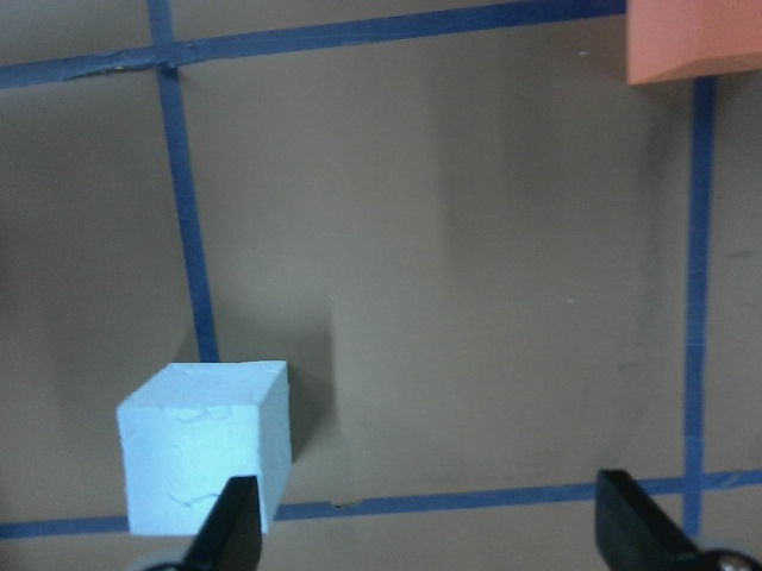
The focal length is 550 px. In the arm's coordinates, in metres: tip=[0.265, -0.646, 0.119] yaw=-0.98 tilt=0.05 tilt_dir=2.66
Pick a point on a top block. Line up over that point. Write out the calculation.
Top block: pixel (205, 422)
Going straight down, the gripper lands at: (417, 368)
Offset right in the picture ≈ -0.086 m
Offset up in the picture ≈ -0.005 m
Picture right, in the arm's axes = (cos(yaw), sin(yaw)) = (cos(-0.98), sin(-0.98)) = (0.557, -0.830)
Picture up, in the arm's axes = (-sin(yaw), cos(yaw)) = (0.830, 0.557)
Move = offset right · picture right + offset up · picture up = -0.086 · (0.557, -0.830) + (-0.005) · (0.830, 0.557) = (-0.052, 0.069) m
New position = tip + move = (0.265, -0.646) + (-0.052, 0.069) = (0.213, -0.577) m
Length of the move = √((-0.052)² + 0.069²) = 0.086 m
Lined up before moving (within 0.02 m)? 0.086 ≥ 0.02, so no
